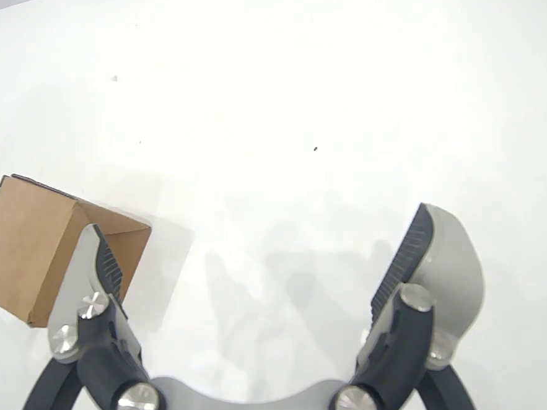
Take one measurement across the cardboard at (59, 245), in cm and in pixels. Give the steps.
Physical span ≈ 8.0 cm
Opposite edges: (27, 323), (78, 199)
Span in pixels = sqrt((78 - 27)^2 + (323 - 199)^2) = 134 px
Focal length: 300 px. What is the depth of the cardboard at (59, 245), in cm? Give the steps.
Depth = focal length * physical span / span in pixels = 300 * 8.0 / 134 = 17.9 cm
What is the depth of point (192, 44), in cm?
31.8
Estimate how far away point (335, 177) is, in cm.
22.1
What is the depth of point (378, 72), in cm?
23.9
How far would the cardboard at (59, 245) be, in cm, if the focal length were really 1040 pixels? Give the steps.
Depth = focal length * physical span / span in pixels = 1040 * 8.0 / 134 = 62.1 cm
